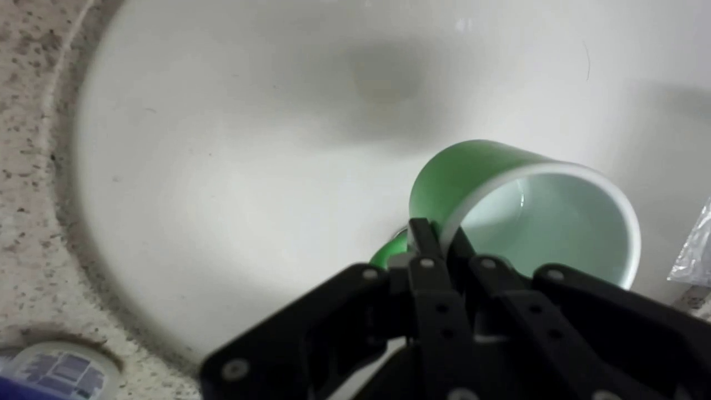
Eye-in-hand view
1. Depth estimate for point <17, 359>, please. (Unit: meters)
Point <17, 359> sits about 0.224 meters away.
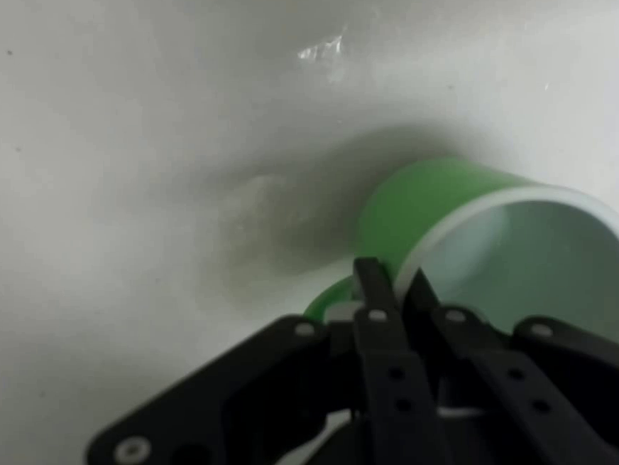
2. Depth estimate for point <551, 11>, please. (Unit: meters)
Point <551, 11> sits about 0.205 meters away.
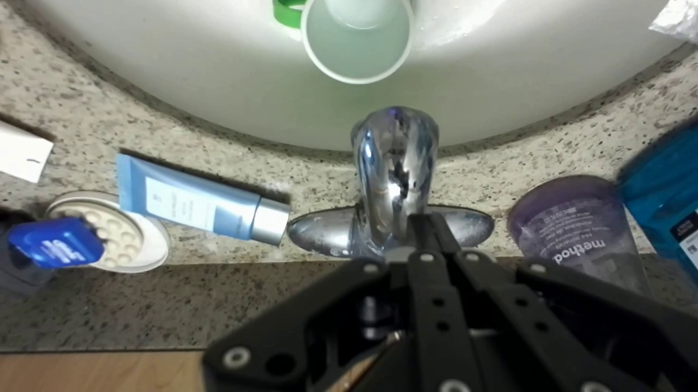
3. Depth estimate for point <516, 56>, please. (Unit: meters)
Point <516, 56> sits about 0.318 meters away.
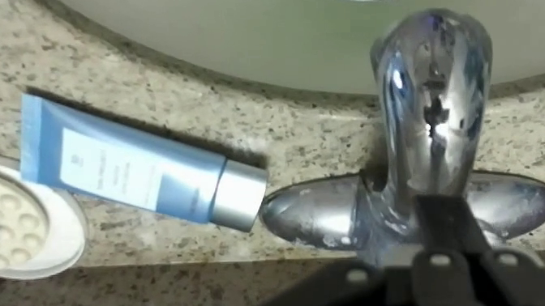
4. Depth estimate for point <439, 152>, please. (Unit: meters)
Point <439, 152> sits about 0.203 meters away.
